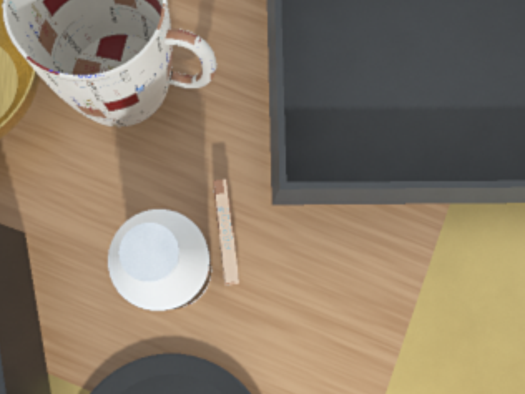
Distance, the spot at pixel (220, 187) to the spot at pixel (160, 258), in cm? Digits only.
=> 14
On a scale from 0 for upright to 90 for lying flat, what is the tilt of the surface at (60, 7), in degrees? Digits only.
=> 4
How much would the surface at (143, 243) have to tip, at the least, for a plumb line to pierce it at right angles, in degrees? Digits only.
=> 0
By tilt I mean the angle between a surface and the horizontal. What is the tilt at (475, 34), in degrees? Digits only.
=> 0
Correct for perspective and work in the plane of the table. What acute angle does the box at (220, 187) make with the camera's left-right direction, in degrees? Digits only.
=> 83
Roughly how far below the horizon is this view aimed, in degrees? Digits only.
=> 79
